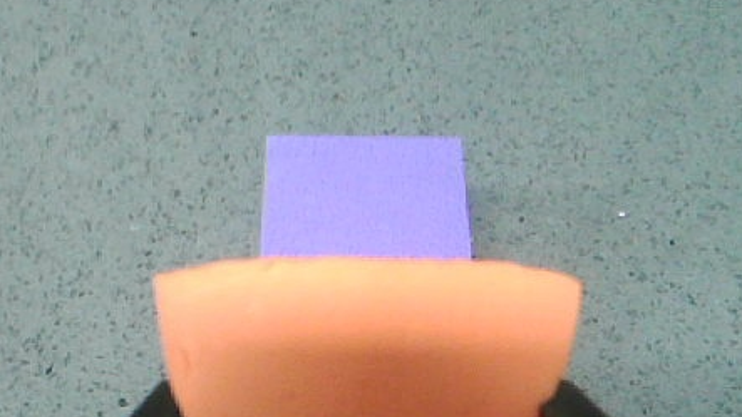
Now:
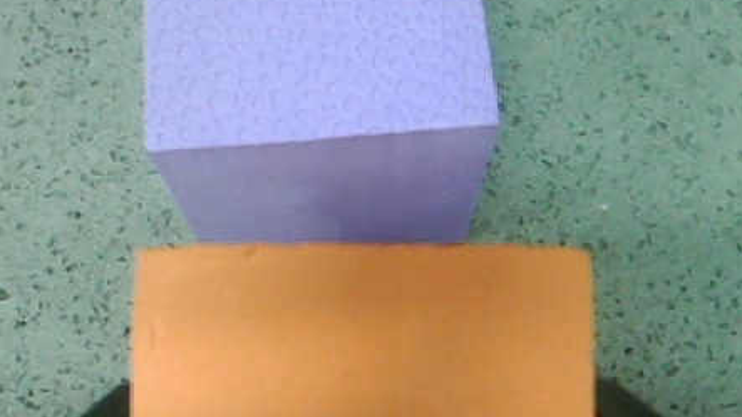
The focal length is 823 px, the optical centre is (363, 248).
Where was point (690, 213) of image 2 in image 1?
[611, 384]
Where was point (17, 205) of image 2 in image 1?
[139, 339]
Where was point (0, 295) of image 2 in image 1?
[122, 403]
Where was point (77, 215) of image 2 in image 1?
hidden
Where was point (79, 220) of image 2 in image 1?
hidden
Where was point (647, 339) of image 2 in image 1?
out of view
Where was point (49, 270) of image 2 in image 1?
hidden
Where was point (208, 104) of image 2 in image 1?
hidden
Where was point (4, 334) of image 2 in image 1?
out of view
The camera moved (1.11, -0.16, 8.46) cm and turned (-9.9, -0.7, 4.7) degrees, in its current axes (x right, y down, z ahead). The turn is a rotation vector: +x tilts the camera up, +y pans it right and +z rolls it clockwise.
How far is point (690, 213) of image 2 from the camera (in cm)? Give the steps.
Same point in image 1: (611, 384)
Lens distortion: small
Without the rotation = (611, 384) rotated by (9.9, 0.7, -4.7) degrees = (624, 220)
Disparity in x = 624 - 690 = -66 px
Pixels from centre = 624 - 363 = 261 px
Depth = (focal length × move right - pixels from centre × move ahead) / disparity = (823 × 1.11 - 261 × 8.46) / (-66) = (913.53 - 2208.06) / (-66) = -1294.53 / (-66) = 19.6 cm
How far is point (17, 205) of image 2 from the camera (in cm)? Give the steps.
Same point in image 1: (139, 339)
Lens distortion: small
Without the rotation = (139, 339) rotated by (9.9, 0.7, -4.7) degrees = (153, 214)
Disparity in x = 153 - 17 = 136 px
Pixels from centre = 153 - 363 = -210 px
Depth = (focal length × move right - pixels from centre × move ahead) / disparity = (823 × 1.11 - (-210) × 8.46) / 136 = (913.53 - (-1776.6)) / 136 = 2690.13 / 136 = 19.8 cm
